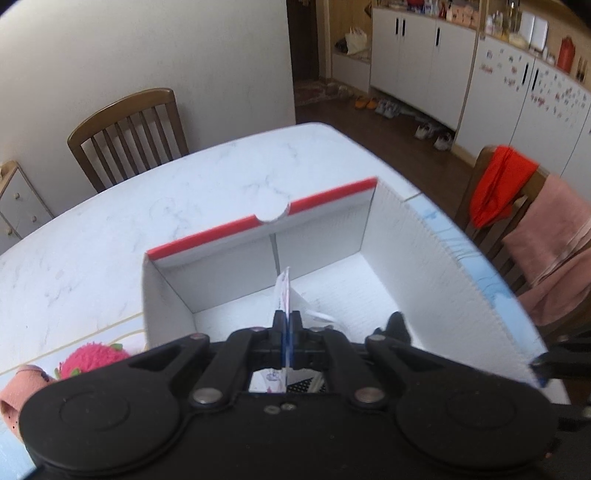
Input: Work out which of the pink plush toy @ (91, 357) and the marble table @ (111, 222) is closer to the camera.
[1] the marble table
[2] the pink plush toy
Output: 2
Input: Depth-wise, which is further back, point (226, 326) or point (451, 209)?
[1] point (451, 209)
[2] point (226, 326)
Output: 1
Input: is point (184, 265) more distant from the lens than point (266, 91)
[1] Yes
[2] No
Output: 2
